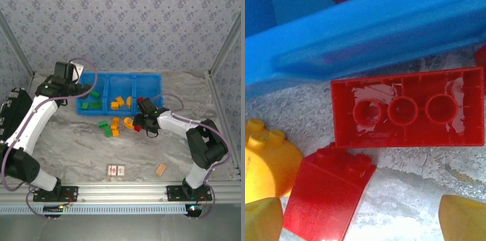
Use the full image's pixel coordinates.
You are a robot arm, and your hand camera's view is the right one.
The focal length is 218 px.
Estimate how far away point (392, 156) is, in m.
0.120
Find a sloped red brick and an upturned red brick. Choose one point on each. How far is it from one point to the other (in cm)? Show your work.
Sloped red brick: at (325, 198), depth ≈ 9.8 cm
Upturned red brick: at (408, 114), depth ≈ 9.8 cm
Offset in the image plane ≈ 5.3 cm
Depth offset = 9.8 - 9.8 = 0.0 cm
Distance = √(offset in the image plane² + depth offset²) = √(5.3² + 0.0²) = 5.3 cm
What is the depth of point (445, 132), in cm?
10.0
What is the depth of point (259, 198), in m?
0.107
